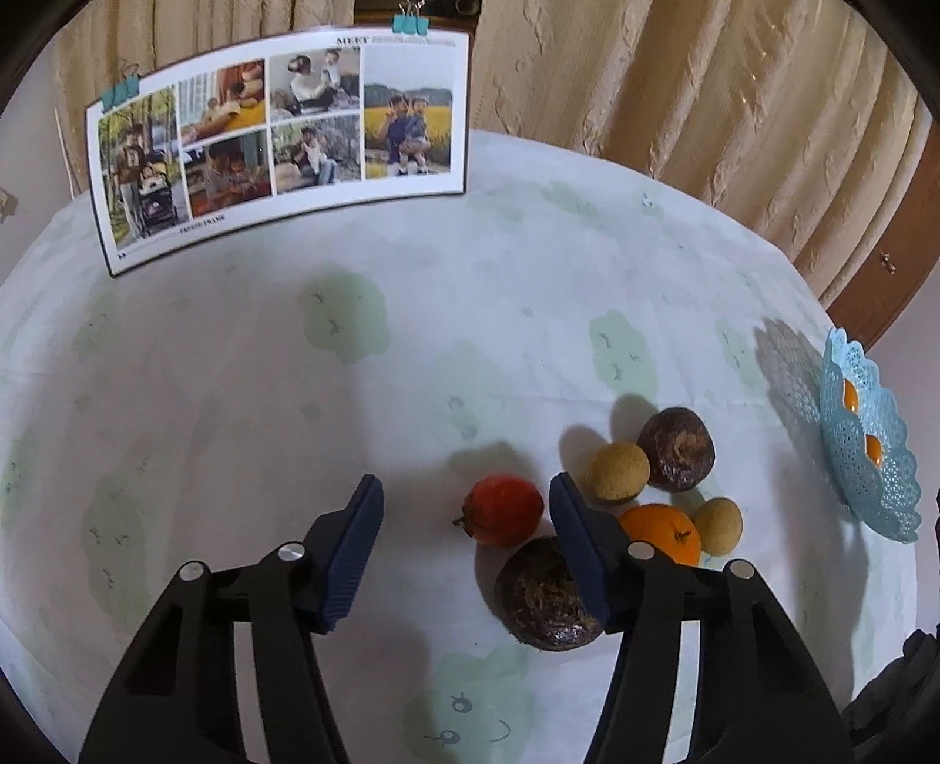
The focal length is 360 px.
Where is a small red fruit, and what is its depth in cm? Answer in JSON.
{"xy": [504, 508], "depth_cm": 11.1}
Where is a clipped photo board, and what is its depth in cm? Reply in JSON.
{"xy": [249, 133], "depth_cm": 16.2}
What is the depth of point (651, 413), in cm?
17.0
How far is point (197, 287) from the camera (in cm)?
16.8
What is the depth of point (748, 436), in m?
0.17
